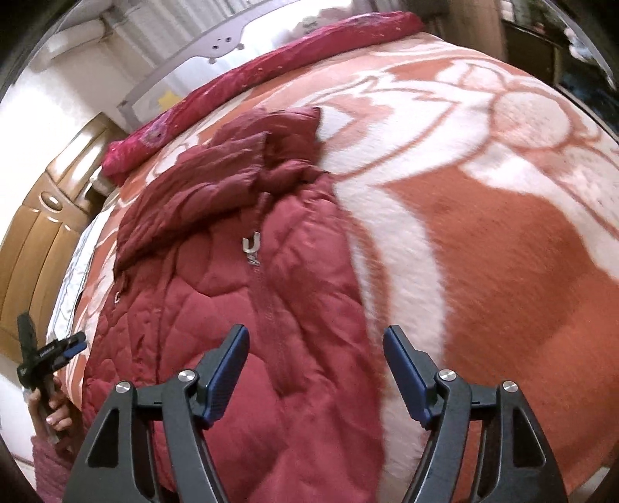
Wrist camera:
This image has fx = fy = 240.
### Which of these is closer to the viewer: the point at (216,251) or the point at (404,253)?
the point at (404,253)

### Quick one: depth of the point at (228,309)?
roughly 19.5 centimeters

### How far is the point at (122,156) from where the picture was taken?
roughly 86.7 centimeters

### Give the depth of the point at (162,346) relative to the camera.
roughly 19.9 centimeters

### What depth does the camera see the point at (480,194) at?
roughly 17.8 centimeters

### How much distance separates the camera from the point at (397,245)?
roughly 19.2 centimeters

